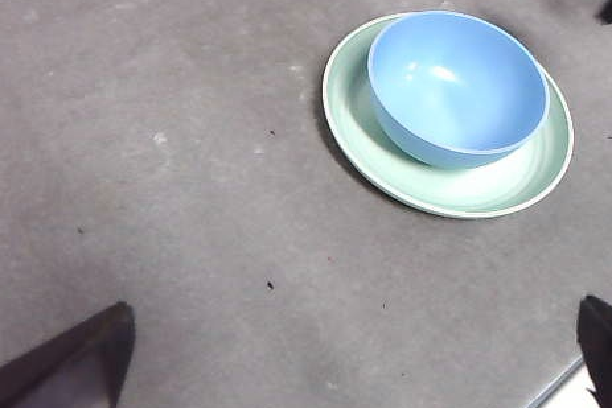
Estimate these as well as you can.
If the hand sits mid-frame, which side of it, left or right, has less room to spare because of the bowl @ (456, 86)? Right.
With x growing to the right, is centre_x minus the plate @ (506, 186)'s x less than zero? Yes.
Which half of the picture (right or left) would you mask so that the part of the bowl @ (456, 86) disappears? Right.
